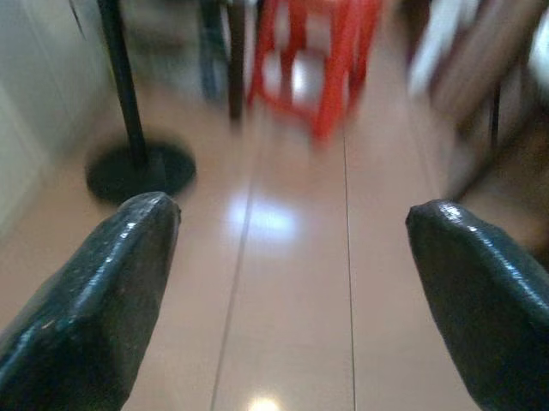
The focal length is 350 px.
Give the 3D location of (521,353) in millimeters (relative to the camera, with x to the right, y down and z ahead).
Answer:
(44, 27, 62)

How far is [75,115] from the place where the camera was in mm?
945

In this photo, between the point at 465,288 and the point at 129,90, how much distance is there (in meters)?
0.850

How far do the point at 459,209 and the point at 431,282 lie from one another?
2.0 centimetres

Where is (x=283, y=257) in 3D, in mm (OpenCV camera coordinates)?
(22, 143, 885)

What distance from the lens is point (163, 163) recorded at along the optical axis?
100.6cm

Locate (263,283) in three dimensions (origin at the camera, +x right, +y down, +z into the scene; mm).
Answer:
(-27, 200, 842)

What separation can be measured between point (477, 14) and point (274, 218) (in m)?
1.044

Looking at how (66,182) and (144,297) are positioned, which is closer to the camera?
(144,297)

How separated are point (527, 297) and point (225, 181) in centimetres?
96.5

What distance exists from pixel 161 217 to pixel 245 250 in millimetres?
806

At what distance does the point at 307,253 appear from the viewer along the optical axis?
898 millimetres

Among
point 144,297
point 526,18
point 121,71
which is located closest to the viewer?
point 144,297

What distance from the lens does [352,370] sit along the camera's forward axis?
75.9 cm

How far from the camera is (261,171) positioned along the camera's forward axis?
1.056 meters

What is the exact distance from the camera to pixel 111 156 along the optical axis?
3.262ft

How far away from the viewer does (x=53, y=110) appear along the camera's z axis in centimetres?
87.1

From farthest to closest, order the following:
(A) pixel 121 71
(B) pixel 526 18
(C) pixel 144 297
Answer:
(B) pixel 526 18, (A) pixel 121 71, (C) pixel 144 297

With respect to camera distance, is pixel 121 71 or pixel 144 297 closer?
pixel 144 297

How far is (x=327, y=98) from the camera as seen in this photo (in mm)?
1083

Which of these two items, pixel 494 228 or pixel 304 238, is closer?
pixel 494 228

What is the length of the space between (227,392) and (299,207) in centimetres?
49.3

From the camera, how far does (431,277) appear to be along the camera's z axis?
0.295ft
